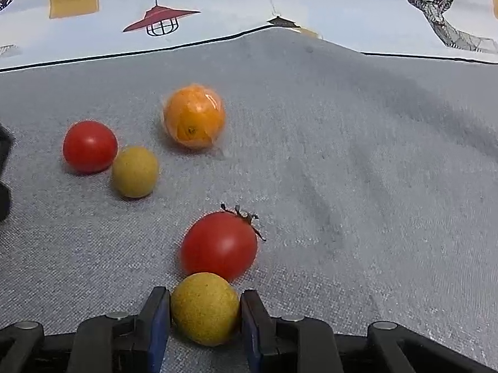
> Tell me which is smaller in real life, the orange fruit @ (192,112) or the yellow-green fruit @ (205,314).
The yellow-green fruit.
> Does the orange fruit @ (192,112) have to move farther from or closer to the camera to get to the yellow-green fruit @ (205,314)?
Closer.
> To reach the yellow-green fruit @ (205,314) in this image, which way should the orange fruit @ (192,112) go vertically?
Down.
